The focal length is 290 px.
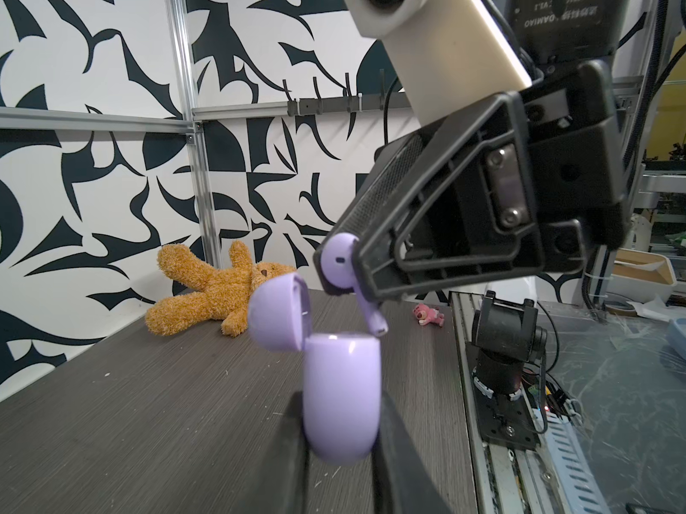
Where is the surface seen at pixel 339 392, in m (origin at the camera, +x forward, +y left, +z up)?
(0.069, 0.001, -0.030)

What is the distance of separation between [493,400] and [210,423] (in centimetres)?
41.4

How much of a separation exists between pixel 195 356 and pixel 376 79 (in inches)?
26.46

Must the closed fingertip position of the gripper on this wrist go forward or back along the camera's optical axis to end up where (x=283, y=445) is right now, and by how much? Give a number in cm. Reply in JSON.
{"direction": "back", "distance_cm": 2.3}

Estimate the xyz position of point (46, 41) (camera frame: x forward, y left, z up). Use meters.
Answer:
(0.488, 0.528, 0.358)

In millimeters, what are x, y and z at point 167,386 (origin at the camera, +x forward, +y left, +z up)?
(483, 293, -201)

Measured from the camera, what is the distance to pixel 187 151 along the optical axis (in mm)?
818

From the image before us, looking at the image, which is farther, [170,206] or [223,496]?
[170,206]

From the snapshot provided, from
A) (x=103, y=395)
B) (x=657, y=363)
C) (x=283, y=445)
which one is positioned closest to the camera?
(x=283, y=445)

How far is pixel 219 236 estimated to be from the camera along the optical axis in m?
0.92

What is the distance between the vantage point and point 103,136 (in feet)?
1.97

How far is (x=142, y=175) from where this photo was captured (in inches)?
27.48

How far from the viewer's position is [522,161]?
10.3 centimetres

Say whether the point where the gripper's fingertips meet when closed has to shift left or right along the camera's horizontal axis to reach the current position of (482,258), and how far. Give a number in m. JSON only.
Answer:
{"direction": "right", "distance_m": 0.051}

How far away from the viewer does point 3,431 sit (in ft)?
1.34

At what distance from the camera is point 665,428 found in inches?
15.91

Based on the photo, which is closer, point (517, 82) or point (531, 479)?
point (517, 82)

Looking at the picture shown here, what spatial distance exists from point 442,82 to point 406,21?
1.10 inches

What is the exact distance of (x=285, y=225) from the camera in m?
0.84

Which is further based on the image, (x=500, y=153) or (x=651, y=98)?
(x=651, y=98)

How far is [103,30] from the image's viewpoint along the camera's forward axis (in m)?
0.57

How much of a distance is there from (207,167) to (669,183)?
3.547ft

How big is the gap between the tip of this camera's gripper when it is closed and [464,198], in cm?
8.6

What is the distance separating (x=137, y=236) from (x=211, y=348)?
1.161 feet

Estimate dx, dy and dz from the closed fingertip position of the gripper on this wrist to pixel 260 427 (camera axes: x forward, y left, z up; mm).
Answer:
(316, 115, -177)

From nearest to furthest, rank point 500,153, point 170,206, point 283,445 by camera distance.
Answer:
point 283,445
point 500,153
point 170,206

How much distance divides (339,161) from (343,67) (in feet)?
0.66
